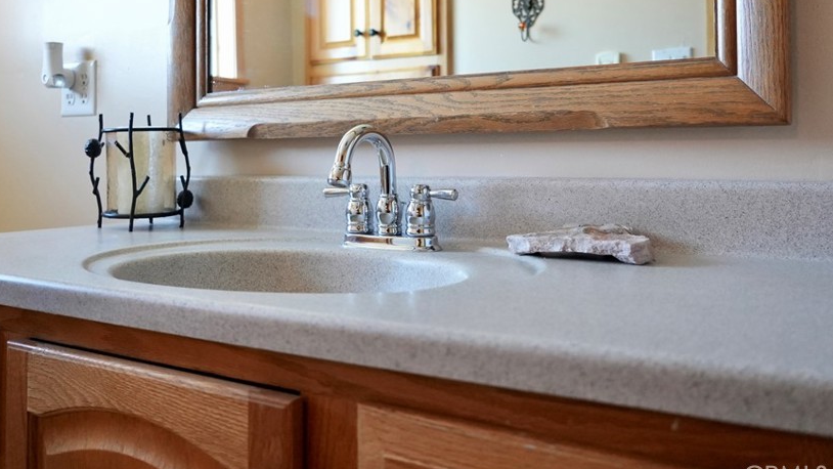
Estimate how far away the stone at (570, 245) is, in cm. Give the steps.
Edge pixels: (506, 237), (651, 249)
True span ≈ 17.4 cm
Span in pixels = sqrt((651 - 506)^2 + (249 - 237)^2) = 145 px
Focal length ≈ 810 px
Depth = focal length * true span / span in pixels = 810 * 17.4 / 145 = 97.2 cm
